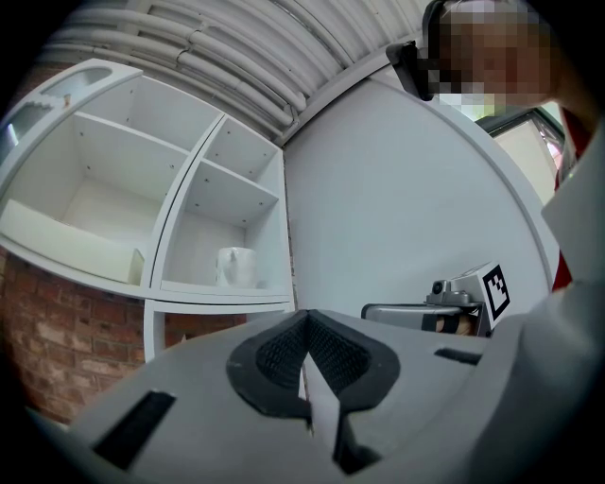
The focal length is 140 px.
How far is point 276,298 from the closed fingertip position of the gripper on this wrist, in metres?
0.234

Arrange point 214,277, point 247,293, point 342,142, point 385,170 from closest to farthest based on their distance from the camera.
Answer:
point 247,293 → point 214,277 → point 385,170 → point 342,142

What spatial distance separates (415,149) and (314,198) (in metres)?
0.608

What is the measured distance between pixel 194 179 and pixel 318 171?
769 mm

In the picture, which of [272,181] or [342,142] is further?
[342,142]

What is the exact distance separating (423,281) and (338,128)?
1103 mm

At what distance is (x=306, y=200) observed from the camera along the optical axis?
0.903 meters

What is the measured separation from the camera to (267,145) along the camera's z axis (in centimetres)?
55.4

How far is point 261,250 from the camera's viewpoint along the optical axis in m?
0.466

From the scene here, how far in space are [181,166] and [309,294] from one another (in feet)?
2.347

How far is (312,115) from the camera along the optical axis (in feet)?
3.500

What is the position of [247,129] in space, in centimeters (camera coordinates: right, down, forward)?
(-23.1, -45.8, 47.5)

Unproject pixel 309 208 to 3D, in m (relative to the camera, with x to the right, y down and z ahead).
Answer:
(0.037, -0.206, 0.871)

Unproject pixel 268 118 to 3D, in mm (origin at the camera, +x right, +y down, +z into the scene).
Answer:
(-280, -994, 925)

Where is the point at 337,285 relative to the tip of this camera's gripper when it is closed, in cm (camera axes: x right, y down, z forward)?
(14.8, 14.6, 51.6)

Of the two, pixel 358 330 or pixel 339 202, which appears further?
pixel 339 202

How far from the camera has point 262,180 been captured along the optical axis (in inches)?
23.92

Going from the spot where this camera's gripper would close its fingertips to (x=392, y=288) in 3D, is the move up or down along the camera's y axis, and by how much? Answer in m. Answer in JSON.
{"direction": "down", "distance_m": 0.125}

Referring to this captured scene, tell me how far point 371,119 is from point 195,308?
3.918ft

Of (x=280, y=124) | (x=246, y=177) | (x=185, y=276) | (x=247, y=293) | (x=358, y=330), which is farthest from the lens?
(x=280, y=124)

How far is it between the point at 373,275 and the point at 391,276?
0.071 metres

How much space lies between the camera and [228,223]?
1.772ft

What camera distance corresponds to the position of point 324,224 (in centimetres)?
76.0

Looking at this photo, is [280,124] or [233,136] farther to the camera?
[280,124]

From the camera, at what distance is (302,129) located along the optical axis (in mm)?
1235

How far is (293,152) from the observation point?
1.197m

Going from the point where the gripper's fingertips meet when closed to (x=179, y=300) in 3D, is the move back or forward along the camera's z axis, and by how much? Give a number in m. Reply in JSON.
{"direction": "forward", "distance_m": 0.067}
